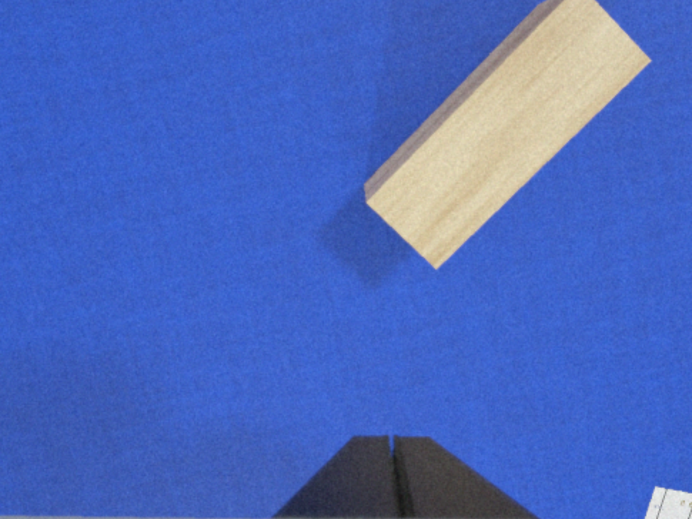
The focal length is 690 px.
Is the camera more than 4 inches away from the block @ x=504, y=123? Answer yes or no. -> Yes
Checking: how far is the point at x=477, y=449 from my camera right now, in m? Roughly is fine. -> 0.25 metres
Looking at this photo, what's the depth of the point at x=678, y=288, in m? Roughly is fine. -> 0.23 metres
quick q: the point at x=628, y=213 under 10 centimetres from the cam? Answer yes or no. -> No
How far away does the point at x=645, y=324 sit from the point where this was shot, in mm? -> 236 millimetres
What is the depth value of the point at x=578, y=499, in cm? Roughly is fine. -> 25 centimetres
